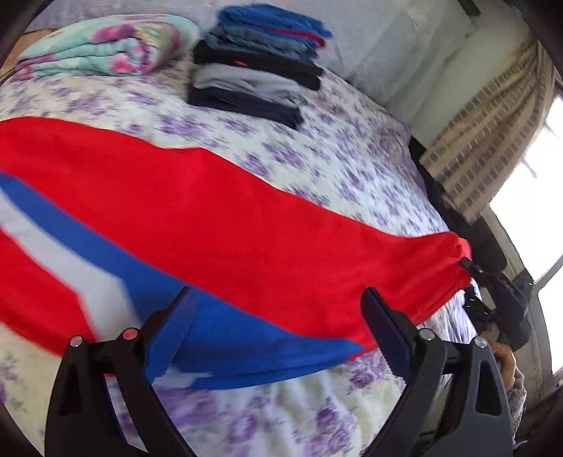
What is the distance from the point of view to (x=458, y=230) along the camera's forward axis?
0.691 m

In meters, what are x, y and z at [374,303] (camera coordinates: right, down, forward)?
(0.047, 0.035, 0.093)

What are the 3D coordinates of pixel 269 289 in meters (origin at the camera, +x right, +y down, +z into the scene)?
(-0.006, 0.042, 0.153)

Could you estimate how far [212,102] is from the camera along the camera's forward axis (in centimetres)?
32.1

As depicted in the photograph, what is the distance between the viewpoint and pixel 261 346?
0.120m

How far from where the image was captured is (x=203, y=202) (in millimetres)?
165

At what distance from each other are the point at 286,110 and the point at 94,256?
1.400 feet

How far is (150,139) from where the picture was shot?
0.196 metres

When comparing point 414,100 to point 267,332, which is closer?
point 267,332

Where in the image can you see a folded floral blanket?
(102, 45)

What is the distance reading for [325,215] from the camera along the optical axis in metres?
0.228

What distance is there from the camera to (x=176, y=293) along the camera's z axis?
116 mm

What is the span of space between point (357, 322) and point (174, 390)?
0.496ft

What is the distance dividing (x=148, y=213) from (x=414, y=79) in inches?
45.82

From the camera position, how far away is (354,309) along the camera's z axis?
17.6 cm

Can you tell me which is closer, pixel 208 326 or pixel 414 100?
pixel 208 326

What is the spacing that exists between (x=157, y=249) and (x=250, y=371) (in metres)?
0.096

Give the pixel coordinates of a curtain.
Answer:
(492, 141)

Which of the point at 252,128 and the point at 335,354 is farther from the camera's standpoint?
the point at 252,128
